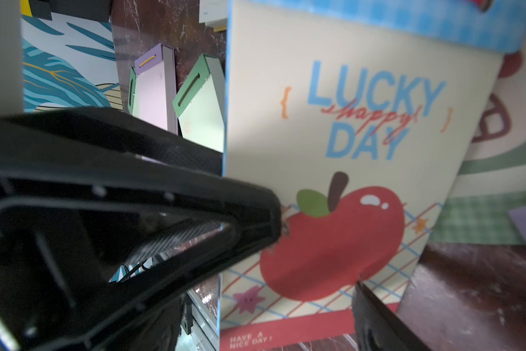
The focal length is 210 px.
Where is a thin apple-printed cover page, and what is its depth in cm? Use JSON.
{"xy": [356, 104], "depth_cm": 6.6}
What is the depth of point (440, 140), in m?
0.08
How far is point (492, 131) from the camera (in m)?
0.08
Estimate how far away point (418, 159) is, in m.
0.08
